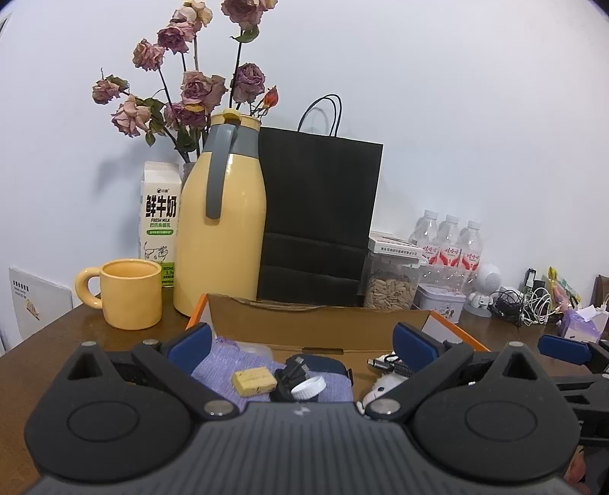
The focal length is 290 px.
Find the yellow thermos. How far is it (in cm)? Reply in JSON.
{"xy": [221, 228], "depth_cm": 37.7}
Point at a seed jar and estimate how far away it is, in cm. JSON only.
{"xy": [392, 281], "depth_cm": 52.5}
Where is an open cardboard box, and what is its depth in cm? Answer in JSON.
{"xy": [320, 324], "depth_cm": 36.5}
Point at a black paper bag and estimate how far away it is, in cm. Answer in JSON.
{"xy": [318, 224], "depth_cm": 52.4}
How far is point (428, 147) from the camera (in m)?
0.596
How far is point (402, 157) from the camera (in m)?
0.602
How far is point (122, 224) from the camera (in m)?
0.630
